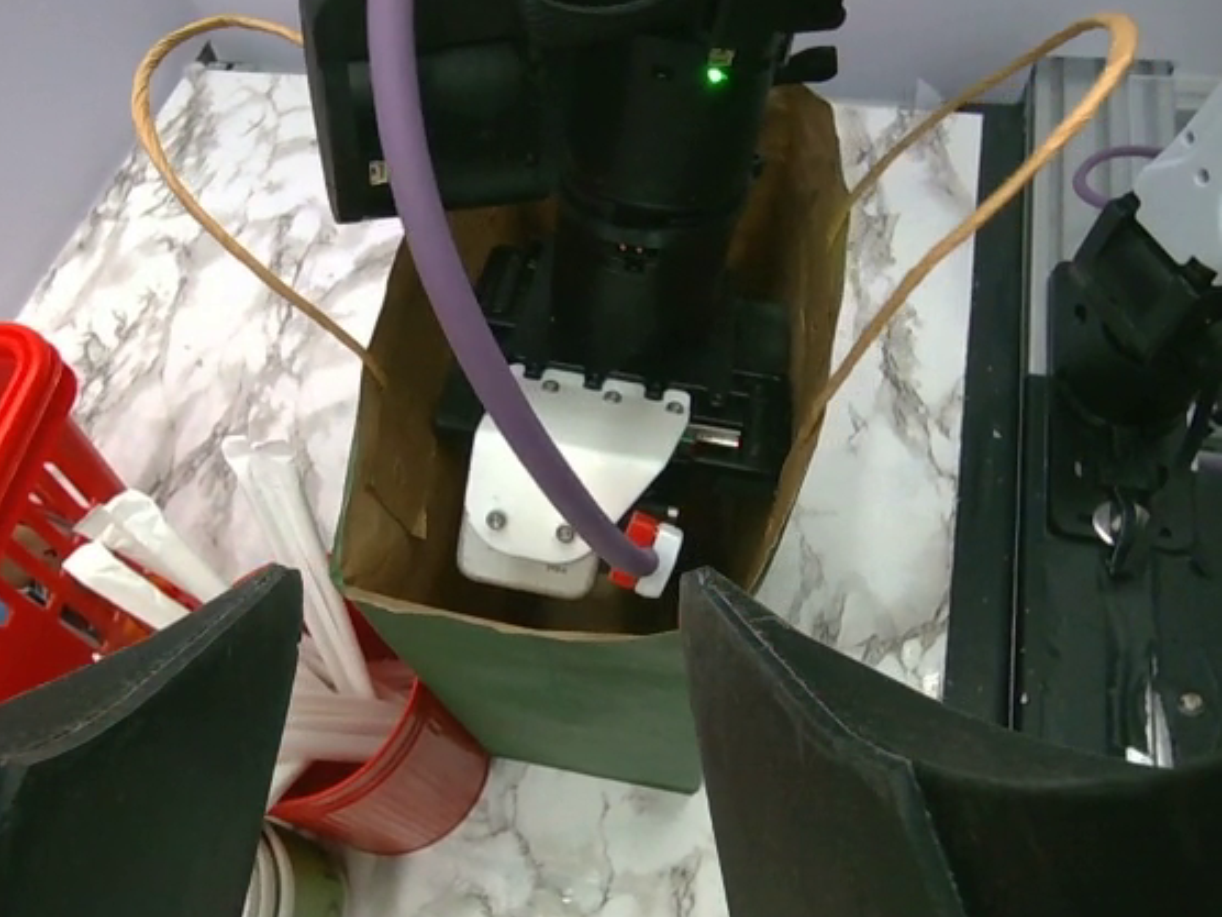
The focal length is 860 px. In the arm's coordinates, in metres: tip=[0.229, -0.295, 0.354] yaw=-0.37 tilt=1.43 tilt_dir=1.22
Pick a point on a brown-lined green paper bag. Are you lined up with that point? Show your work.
Brown-lined green paper bag: pixel (565, 685)
Going straight down, the gripper lands at: (625, 866)
Error right in the picture: about -0.004 m
Error up in the picture: about 0.029 m
Picture right, in the arm's axes = (cos(yaw), sin(yaw)) = (cos(-0.37), sin(-0.37)) = (0.932, -0.362)
Picture up, in the arm's axes = (-sin(yaw), cos(yaw)) = (0.362, 0.932)
Move = error right * picture right + error up * picture up = -0.004 * (0.932, -0.362) + 0.029 * (0.362, 0.932) = (0.007, 0.028) m
New position = tip + move = (0.229, -0.295) + (0.007, 0.028) = (0.236, -0.267) m
Distance to move = sqrt(0.007^2 + 0.028^2) = 0.029 m
Lined up (within 0.02 m)? 0.029 >= 0.02, so no
